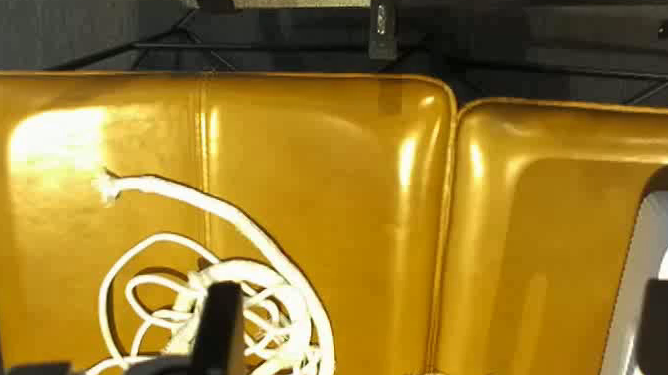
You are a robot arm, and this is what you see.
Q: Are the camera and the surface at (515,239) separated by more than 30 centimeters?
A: yes
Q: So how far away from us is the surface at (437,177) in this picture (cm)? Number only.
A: 62.8
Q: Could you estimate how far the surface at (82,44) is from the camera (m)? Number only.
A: 1.429
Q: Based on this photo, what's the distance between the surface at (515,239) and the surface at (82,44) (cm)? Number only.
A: 107.4
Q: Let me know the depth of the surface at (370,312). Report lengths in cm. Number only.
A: 66.5
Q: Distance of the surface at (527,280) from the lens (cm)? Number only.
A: 64.2
